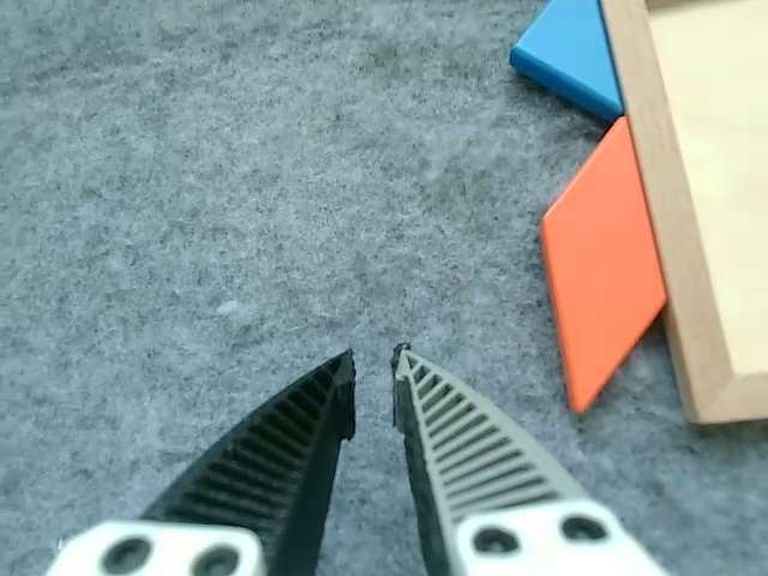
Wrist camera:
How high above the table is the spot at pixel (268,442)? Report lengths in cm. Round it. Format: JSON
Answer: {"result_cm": 5}
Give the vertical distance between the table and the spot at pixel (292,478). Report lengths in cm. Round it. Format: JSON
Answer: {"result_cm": 5}
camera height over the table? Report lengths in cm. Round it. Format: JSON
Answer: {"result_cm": 15}
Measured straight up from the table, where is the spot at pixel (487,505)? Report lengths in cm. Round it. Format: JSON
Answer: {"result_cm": 5}
